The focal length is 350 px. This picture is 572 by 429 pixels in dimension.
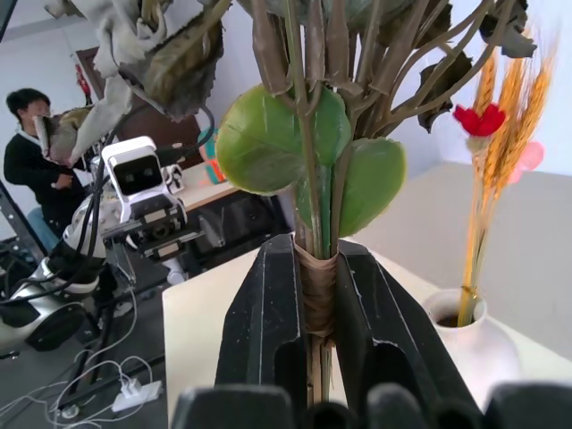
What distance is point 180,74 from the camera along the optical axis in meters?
0.081

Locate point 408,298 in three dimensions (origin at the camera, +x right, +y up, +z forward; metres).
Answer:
(0.025, -0.017, 0.069)

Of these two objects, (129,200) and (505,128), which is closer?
(505,128)

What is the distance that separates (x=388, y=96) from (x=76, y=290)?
44.7cm

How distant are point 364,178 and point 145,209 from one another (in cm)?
29.1

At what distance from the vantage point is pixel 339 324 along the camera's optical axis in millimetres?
77

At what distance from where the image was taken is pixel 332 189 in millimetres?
75

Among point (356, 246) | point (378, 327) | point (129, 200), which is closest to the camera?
point (378, 327)

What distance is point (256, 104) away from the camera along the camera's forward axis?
75 mm

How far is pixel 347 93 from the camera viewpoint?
0.071 metres

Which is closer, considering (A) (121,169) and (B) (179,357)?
(A) (121,169)

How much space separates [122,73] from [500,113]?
232 millimetres

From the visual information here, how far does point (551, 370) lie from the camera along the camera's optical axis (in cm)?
33.8

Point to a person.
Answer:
[35,148]

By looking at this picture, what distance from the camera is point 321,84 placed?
70mm

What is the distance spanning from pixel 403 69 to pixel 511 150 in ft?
0.675

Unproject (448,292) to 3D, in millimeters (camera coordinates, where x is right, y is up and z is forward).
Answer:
(133, -64, 282)

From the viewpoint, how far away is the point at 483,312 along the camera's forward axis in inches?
9.99
